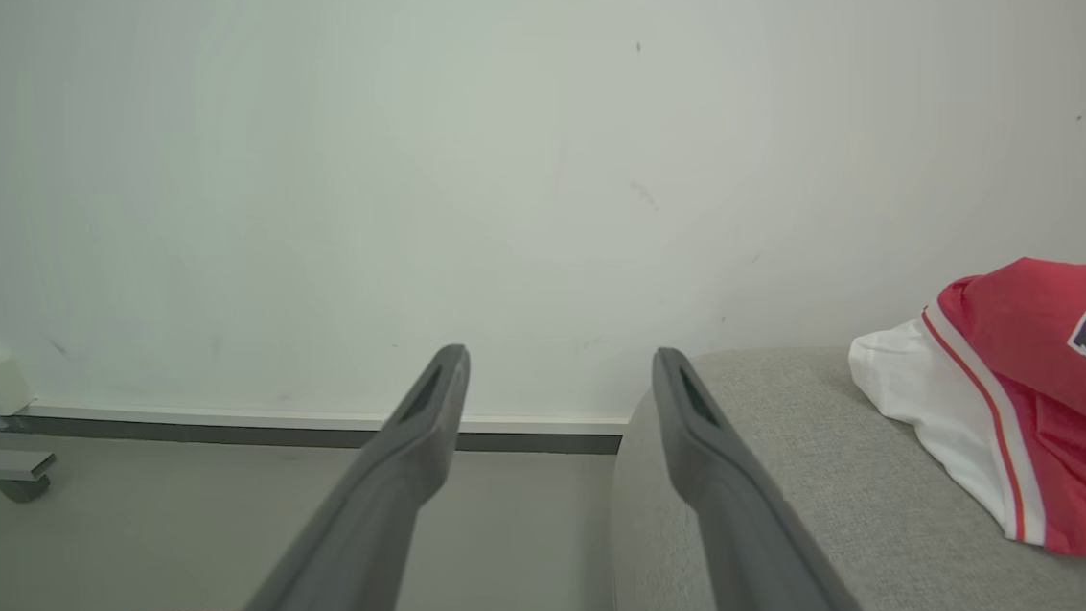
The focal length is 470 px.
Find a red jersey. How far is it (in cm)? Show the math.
Pixel: (1039, 380)
Edge pixels: (1014, 263), (1014, 539)
Apparent size = 539 - 263 = 276 px
Actual size: about 14.2 cm
Depth = focal length * actual size / apparent size = 470 * 14.2 / 276 = 24.2 cm
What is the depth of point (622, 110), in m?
0.537
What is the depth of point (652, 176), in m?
0.571
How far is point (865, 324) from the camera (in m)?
0.659
